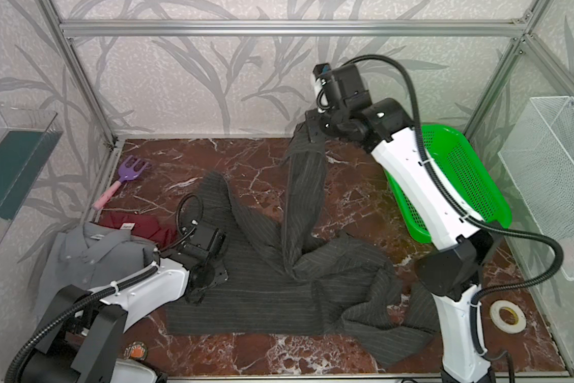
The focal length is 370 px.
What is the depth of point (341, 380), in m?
0.794
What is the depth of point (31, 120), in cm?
89.7
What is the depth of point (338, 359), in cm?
81.8
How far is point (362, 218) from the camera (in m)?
1.050
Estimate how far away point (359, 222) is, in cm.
104.7
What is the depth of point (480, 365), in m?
0.641
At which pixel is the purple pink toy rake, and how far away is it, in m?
(127, 170), 1.147 m
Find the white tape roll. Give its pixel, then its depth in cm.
(498, 305), 88.4 cm
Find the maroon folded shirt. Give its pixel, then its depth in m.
(147, 226), 1.018 m
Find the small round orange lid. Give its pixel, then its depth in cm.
(135, 350), 82.4 cm
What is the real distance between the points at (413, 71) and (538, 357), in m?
0.778
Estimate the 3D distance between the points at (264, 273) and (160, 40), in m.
0.680
